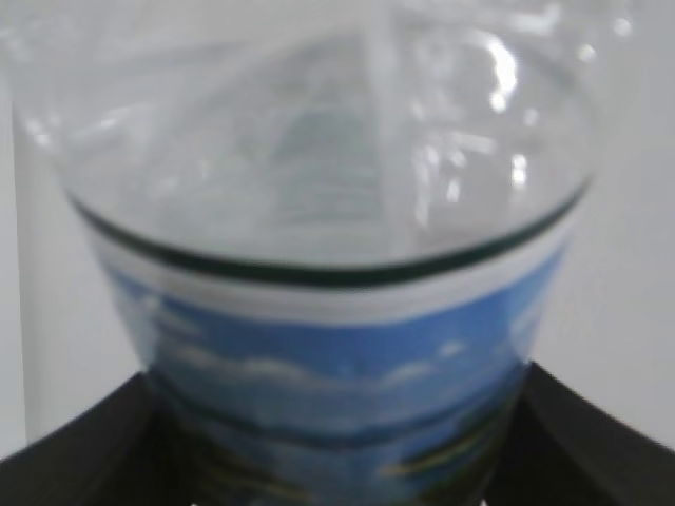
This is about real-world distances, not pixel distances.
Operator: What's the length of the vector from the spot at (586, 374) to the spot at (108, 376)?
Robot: 340 millimetres
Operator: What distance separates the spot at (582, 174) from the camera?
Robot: 348 millimetres
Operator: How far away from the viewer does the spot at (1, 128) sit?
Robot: 404 millimetres
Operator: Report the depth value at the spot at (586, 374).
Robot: 349 millimetres
